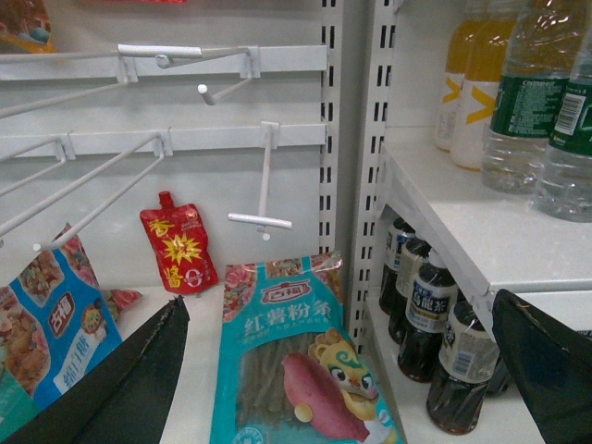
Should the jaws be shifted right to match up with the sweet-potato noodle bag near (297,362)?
no

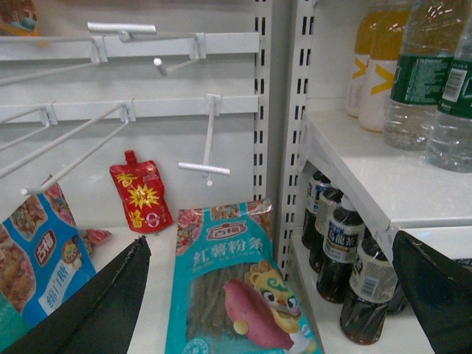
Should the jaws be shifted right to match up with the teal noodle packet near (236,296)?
no

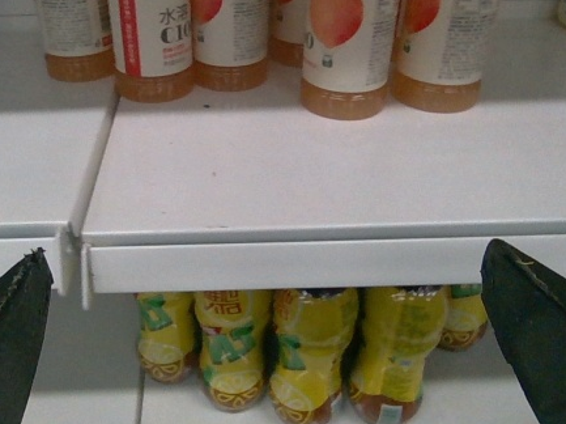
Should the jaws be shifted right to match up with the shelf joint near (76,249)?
no

